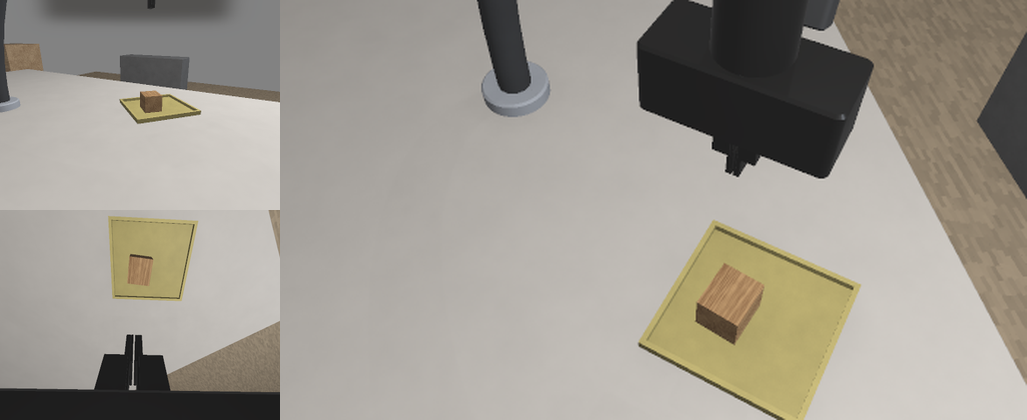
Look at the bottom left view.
Along the camera's viewing axis, the block near (139, 270) is 274 mm out.
The point at (77, 335) sits 412 mm from the camera.
Relative to the camera, the point at (78, 312) sits at a depth of 372 mm.
From the lens, the tray near (154, 243) is about 291 mm away.
The direct distance between the point at (77, 335) and the block near (139, 270) works out to 279 mm.
The depth of the point at (19, 348) is 431 mm.
The camera sees the point at (7, 237) at a depth of 282 mm.
Seen from the camera, the point at (46, 294) lies at a depth of 346 mm.
